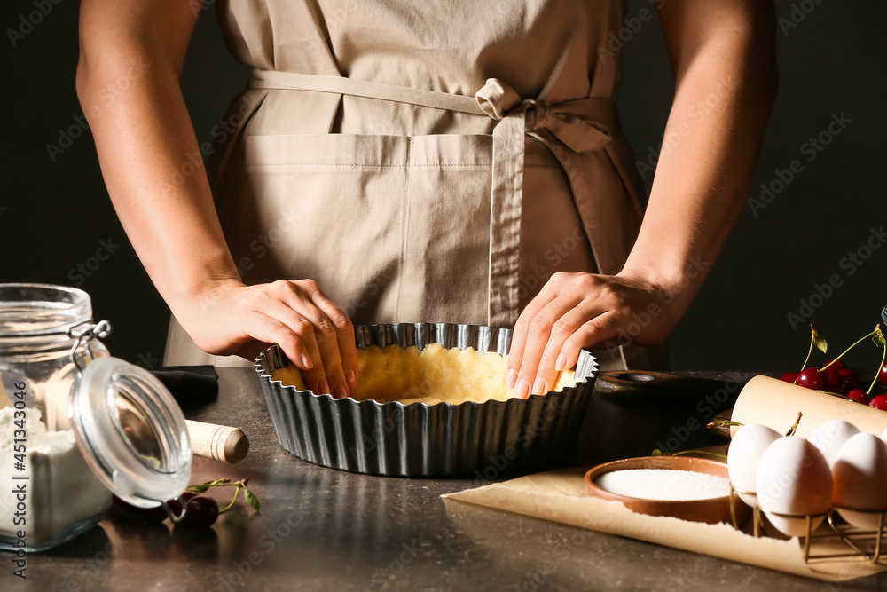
How long do you think the apron bow knot near (x=544, y=115) is? I need it in inches.
=> 5.0 inches
Estimate the true distance between the metal baking pan near (x=420, y=422) and the white egg near (x=794, y=484). I need it in inches.
=> 9.4 inches
Sanity check: how long is the wooden bowl near (x=671, y=508) really? I need it in inches.
=> 3.9 inches
